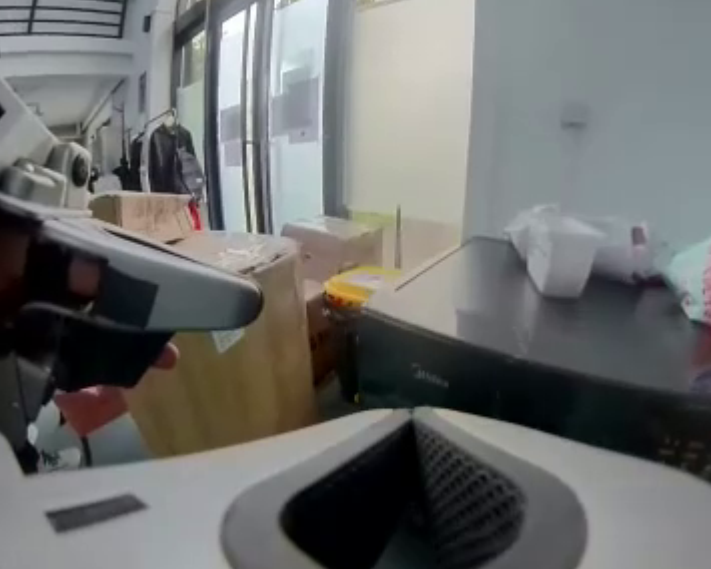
Q1. Please tell me whether pixel (173, 283) or pixel (317, 219) is farther from the camera.
A1. pixel (317, 219)

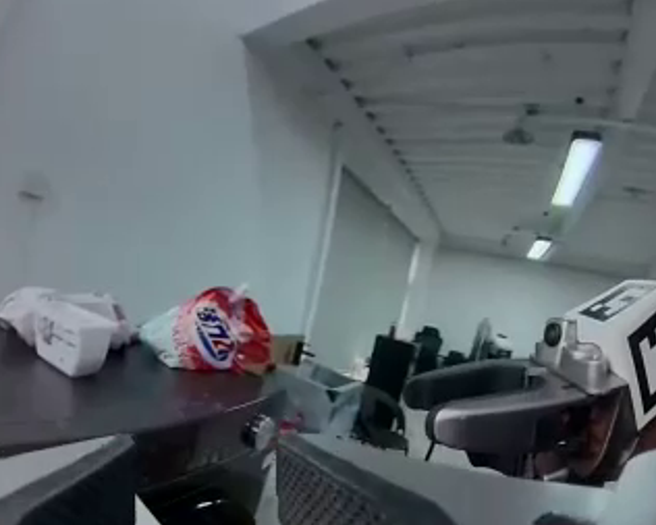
Q2. Please tell me whether the drawer at pixel (100, 395) or pixel (219, 75) is farther from the camera.
A2. pixel (219, 75)

